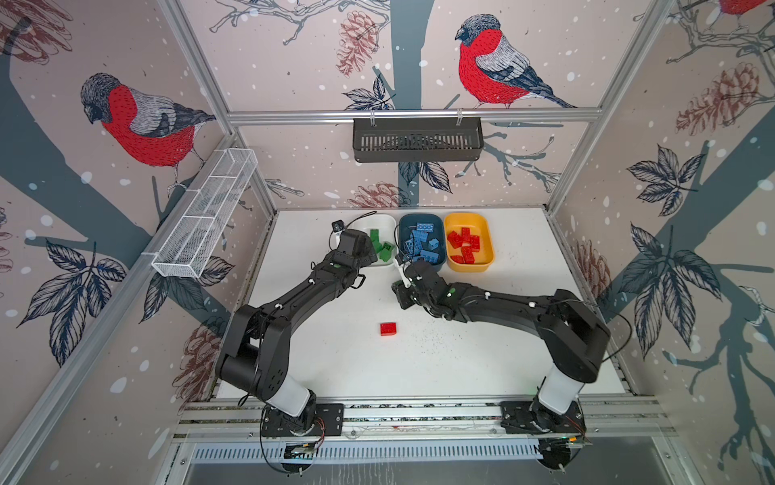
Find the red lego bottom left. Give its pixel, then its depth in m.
(387, 329), 0.893 m
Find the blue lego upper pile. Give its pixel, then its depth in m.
(429, 228), 1.150 m
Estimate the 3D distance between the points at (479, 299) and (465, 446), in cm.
40.2
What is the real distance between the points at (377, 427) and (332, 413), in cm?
12.0
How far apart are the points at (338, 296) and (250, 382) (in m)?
0.246
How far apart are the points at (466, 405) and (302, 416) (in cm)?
41.9
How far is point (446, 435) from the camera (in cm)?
73.0
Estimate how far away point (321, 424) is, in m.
0.734
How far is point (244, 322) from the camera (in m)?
0.460
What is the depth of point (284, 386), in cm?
54.1
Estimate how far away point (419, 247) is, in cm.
107.5
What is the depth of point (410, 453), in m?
0.707
